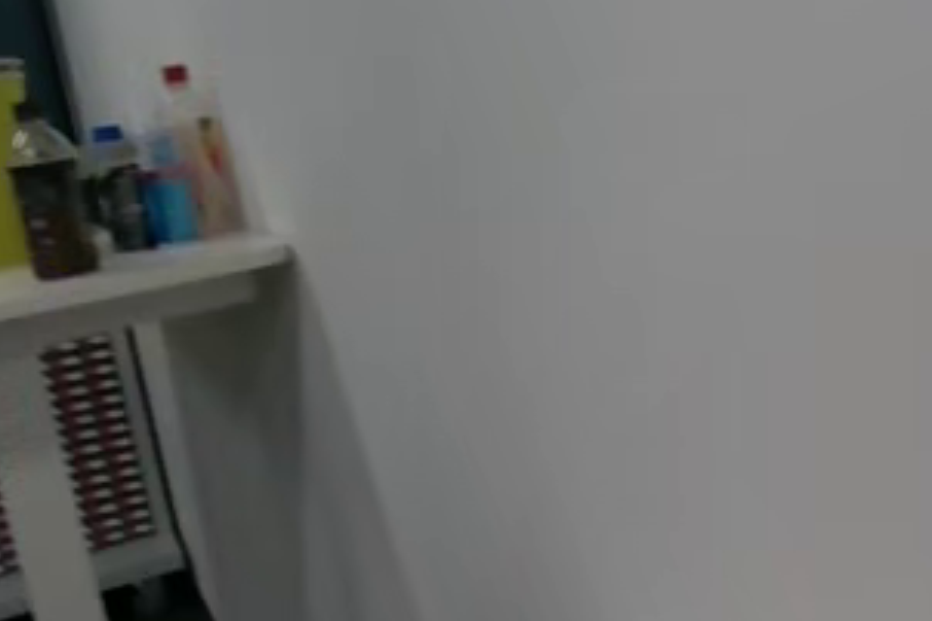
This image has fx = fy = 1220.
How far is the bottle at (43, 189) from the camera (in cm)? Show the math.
Actual size ≈ 6.2 cm
Edge pixels: (17, 195), (77, 183)
Size in the image = √((77 − 17)² + (195 − 183)²) = 61 px
Depth = focal length × actual size / size in the image = 1220 × 6.2 / 61 = 124.0 cm
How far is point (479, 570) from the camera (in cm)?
97.1
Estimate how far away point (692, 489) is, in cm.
62.8
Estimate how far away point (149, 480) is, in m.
3.434
